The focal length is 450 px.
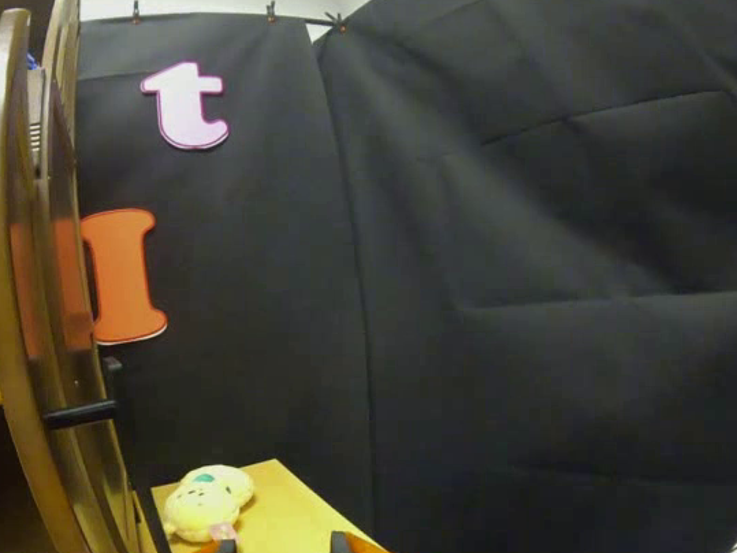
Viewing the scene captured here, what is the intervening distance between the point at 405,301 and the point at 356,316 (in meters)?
0.158

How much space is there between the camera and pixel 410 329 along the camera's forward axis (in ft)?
3.329

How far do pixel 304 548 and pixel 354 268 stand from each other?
76.3cm

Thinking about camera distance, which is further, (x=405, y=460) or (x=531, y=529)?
(x=405, y=460)

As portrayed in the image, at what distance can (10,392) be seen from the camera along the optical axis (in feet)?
0.353

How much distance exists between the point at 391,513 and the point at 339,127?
1198mm

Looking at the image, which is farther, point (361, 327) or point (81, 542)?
point (361, 327)

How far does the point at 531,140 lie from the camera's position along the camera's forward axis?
2.626 ft

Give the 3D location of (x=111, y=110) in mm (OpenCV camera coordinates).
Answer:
(-597, -509, 903)

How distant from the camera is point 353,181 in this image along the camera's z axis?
1.148 metres

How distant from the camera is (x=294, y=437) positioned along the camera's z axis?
1024 mm

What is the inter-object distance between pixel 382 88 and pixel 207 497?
1.147 metres

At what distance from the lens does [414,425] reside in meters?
0.987

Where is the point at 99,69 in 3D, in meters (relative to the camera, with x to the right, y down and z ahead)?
(-0.643, -0.667, 0.890)

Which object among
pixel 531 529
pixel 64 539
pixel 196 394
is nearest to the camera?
pixel 64 539

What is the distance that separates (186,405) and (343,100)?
1.018 metres

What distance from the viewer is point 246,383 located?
99.2 cm

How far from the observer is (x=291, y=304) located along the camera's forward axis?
3.455 ft

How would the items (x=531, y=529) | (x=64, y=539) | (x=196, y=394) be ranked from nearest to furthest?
(x=64, y=539) → (x=531, y=529) → (x=196, y=394)

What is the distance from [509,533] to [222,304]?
88.1cm

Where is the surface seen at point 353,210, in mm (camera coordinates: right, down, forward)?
(-34, -199, 1155)

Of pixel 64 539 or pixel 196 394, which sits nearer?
pixel 64 539

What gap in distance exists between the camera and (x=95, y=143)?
880mm
